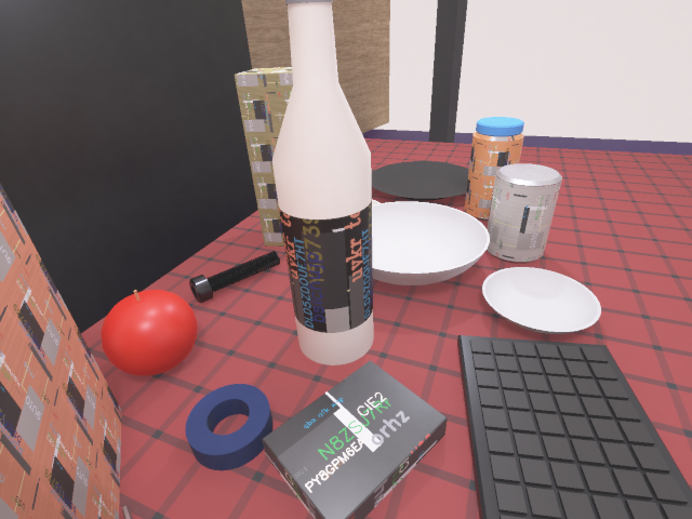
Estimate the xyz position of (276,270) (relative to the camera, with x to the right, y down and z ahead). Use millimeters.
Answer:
(-92, 15, 507)

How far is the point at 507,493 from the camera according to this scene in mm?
239

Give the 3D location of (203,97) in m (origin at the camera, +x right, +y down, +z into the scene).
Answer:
(-0.360, -0.409, 0.973)

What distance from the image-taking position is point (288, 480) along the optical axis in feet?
0.86

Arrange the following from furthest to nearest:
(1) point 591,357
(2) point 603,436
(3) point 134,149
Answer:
(3) point 134,149 > (1) point 591,357 > (2) point 603,436

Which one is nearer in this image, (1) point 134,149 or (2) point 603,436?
(2) point 603,436

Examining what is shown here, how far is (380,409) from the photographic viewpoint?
29.1cm

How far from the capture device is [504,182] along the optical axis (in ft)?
1.50

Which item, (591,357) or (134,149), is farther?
(134,149)

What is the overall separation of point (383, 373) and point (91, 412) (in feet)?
0.69

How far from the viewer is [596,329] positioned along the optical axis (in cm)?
38.4

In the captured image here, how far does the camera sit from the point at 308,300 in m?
0.33

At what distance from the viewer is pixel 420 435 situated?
27.1 cm

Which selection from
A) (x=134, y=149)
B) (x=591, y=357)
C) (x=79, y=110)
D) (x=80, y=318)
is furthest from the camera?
(x=134, y=149)

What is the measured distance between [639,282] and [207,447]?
19.10 inches

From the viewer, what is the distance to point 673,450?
27.5 centimetres

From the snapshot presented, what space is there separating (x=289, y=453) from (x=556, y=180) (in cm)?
40.2

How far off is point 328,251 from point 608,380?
0.25 meters

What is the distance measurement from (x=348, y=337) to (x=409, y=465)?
115mm

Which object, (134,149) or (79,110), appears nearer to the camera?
(79,110)

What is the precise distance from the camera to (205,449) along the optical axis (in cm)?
27.2

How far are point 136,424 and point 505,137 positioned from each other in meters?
0.54

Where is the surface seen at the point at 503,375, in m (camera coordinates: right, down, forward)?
(0.130, 0.096, 0.318)
